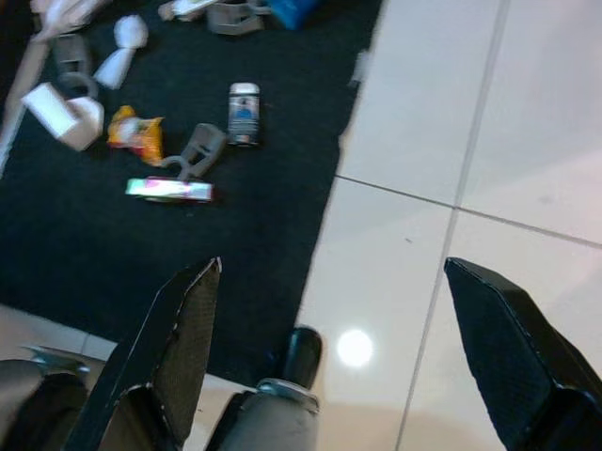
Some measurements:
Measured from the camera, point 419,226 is 0.71 metres away.
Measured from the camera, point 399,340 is 0.68 metres away.
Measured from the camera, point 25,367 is 0.31 metres away.
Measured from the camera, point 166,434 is 0.07 metres away.
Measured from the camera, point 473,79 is 0.75 metres away.
